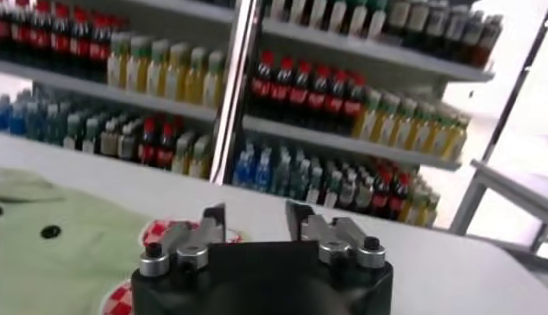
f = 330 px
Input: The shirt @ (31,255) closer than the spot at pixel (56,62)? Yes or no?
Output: Yes
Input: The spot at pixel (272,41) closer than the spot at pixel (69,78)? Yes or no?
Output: No
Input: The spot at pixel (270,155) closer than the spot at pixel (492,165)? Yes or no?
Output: No
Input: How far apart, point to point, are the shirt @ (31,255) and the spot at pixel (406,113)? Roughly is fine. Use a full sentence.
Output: Between the shirt @ (31,255) and the spot at pixel (406,113), the distance is 1.3 metres.
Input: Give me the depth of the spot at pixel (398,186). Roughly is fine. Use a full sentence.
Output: In camera coordinates, the spot at pixel (398,186) has a depth of 1.3 metres.
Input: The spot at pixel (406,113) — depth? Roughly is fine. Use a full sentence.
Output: The spot at pixel (406,113) has a depth from the camera of 1.3 metres.
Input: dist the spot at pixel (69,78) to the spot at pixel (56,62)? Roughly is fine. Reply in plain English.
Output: Straight-line distance, the spot at pixel (69,78) to the spot at pixel (56,62): 0.1 metres.
